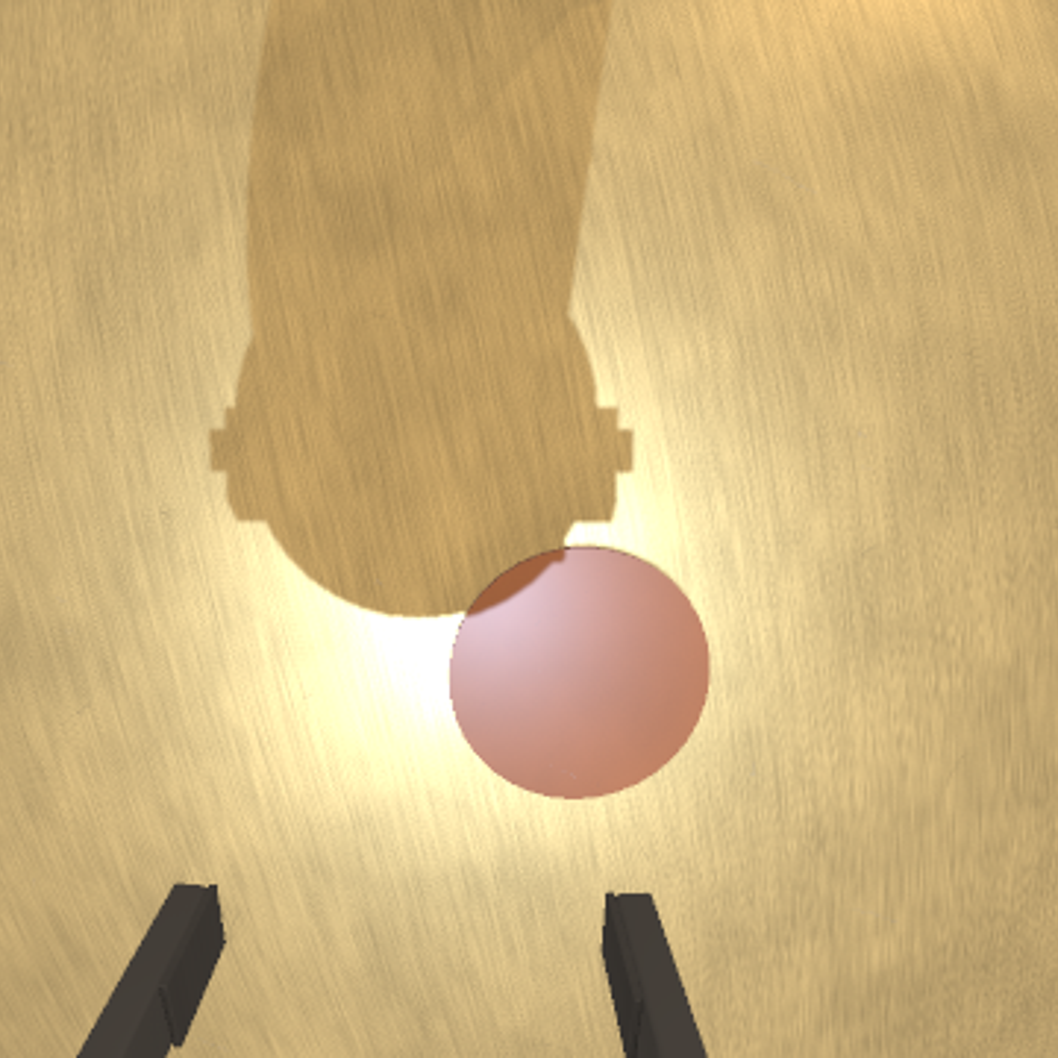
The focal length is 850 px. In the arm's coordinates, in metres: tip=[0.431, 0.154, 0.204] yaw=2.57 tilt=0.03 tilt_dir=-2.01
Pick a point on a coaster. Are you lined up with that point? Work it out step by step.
Coaster: at (580, 671)
Spot straight below the gripper: (446, 642)
Error right in the picture ≈ 0.046 m
Error up in the picture ≈ -0.010 m
Picture right, in the arm's axes = (cos(yaw), sin(yaw)) = (cos(2.57), sin(2.57)) = (-0.841, 0.541)
Picture up, in the arm's axes = (-sin(yaw), cos(yaw)) = (-0.541, -0.841)
Move = error right × picture right + error up × picture up = 0.046 × (-0.841, 0.541) + (-0.010) × (-0.541, -0.841) = (-0.033, 0.033) m
New position = tip + move = (0.431, 0.154) + (-0.033, 0.033) = (0.398, 0.187) m
Distance to move = √((-0.033)² + 0.033²) = 0.047 m
Lined up (within 0.02 m)? 0.047 ≥ 0.02, so no
